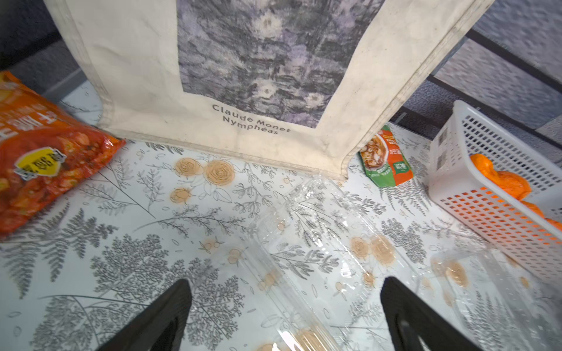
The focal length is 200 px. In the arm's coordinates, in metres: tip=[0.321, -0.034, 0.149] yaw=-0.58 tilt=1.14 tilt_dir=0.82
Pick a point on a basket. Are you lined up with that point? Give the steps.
Basket: at (465, 193)
Going straight down, the gripper lands at: (238, 309)
Offset right in the image ≈ 0.351 m
Offset up in the image ≈ 0.157 m
Image right, in the arm's axes = (cos(yaw), sin(yaw)) = (cos(-0.58), sin(-0.58)) = (0.836, -0.548)
Image up, in the arm's axes = (-sin(yaw), cos(yaw)) = (0.548, 0.836)
Move = offset right × image right + offset up × image up = 0.351 × (0.836, -0.548) + 0.157 × (0.548, 0.836) = (0.379, -0.061) m
Goal = tip + move = (0.321, -0.034) + (0.379, -0.061) = (0.700, -0.095) m
Length of the move = √(0.379² + (-0.061)²) = 0.384 m
Lined up (within 0.02 m)? 0.384 ≥ 0.02, so no
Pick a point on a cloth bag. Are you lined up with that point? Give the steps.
Cloth bag: at (268, 82)
Going straight down, the gripper lands at: (238, 309)
Offset right in the image ≈ -0.013 m (measured parallel to the ground, though from here the point appears right of the landing spot)
Offset up in the image ≈ 0.182 m
Image right, in the arm's axes = (cos(yaw), sin(yaw)) = (cos(-0.58), sin(-0.58)) = (0.836, -0.548)
Image up, in the arm's axes = (-sin(yaw), cos(yaw)) = (0.548, 0.836)
Move = offset right × image right + offset up × image up = -0.013 × (0.836, -0.548) + 0.182 × (0.548, 0.836) = (0.089, 0.159) m
Goal = tip + move = (0.321, -0.034) + (0.089, 0.159) = (0.410, 0.125) m
Length of the move = √(0.089² + 0.159²) = 0.182 m
Lined up (within 0.02 m)? 0.182 ≥ 0.02, so no
